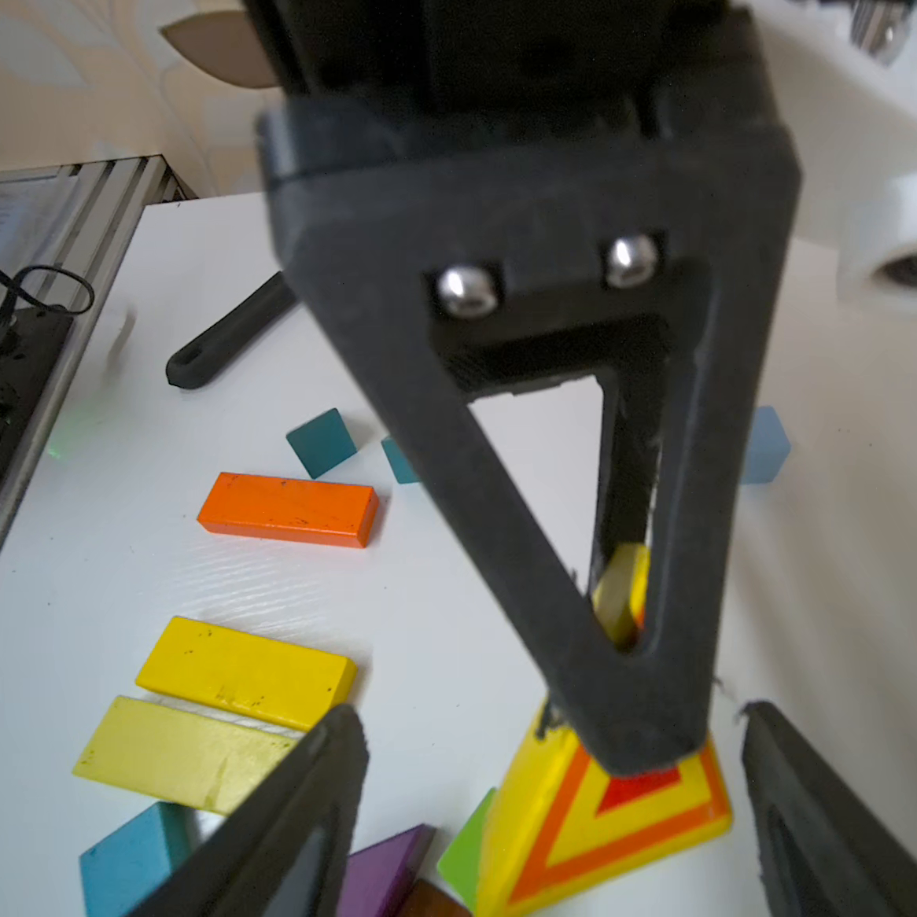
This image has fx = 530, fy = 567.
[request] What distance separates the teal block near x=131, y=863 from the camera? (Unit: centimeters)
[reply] Approximately 20.1 cm
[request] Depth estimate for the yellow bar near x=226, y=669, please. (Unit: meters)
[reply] Approximately 0.245 m
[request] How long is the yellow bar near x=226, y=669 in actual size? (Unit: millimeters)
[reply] Approximately 97 mm
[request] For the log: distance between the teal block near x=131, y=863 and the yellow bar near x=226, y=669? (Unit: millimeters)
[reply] Approximately 68 mm
